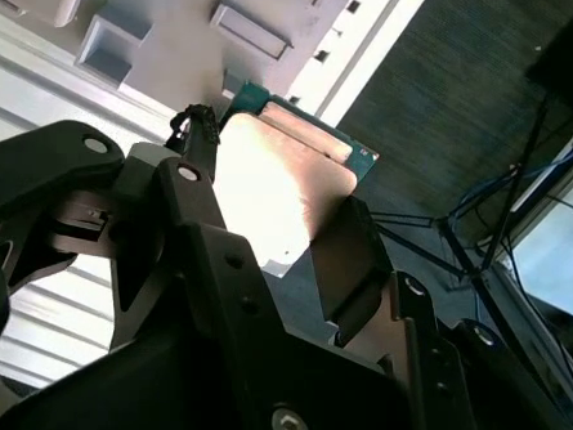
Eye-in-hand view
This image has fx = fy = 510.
<question>Quick one: depth of the spot at (560, 376)?</question>
<answer>Around 42.6 inches.</answer>
<question>how far away is the cpu seen at (285, 157) from the camera in this shot</question>
<answer>5.8 inches from the camera.</answer>
<question>depth from camera for the spot at (295, 383)</question>
<answer>2.9 inches, roughly.</answer>
<question>Distance of the spot at (541, 80) relative to the spot at (295, 383)?</question>
<answer>Approximately 52.2 inches.</answer>
<question>Taking depth into account, what's the distance between the spot at (174, 366) and the spot at (121, 110)?</question>
<answer>Just about 13.7 inches.</answer>
<question>Straight-line distance, the spot at (560, 376) to the cpu seen at (285, 157)?</question>
<answer>I'd say 44.9 inches.</answer>
<question>Along the viewing direction, how far away is the spot at (13, 28)?</question>
<answer>I'd say 13.7 inches.</answer>
